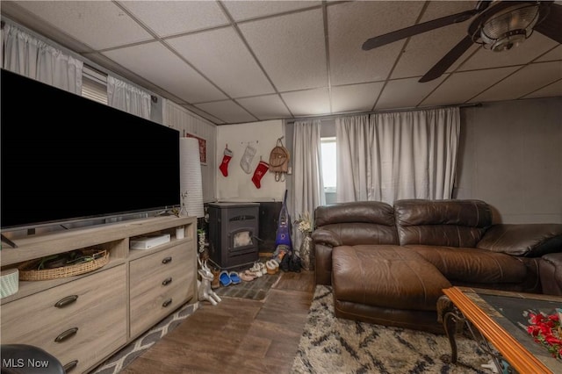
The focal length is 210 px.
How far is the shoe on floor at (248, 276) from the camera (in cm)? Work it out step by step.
Endpoints: (238, 275), (256, 275)
Real span ~ 22.3 cm
Span in pixels = 256 - 238 = 18 px
Distance from the camera = focal length * real span / span in pixels = 210 * 22.3 / 18 = 260.2 cm
